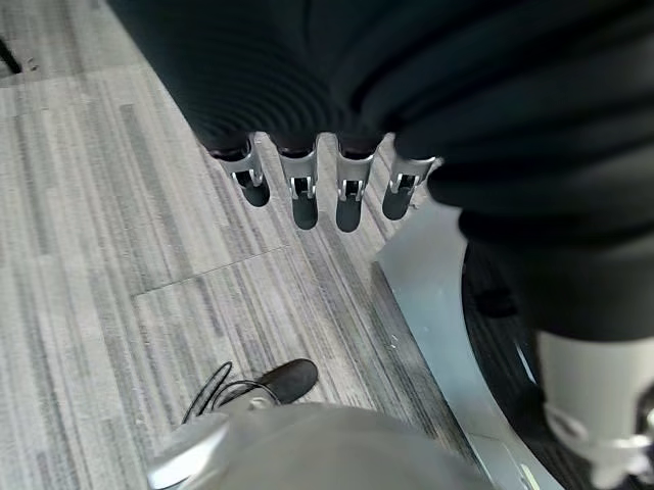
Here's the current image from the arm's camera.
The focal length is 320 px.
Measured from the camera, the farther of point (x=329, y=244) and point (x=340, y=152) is point (x=329, y=244).
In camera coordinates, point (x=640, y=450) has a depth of 9.1 centimetres.
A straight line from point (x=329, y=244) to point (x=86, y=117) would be 52.3 centimetres long.
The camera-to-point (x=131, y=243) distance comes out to 56.8 centimetres.
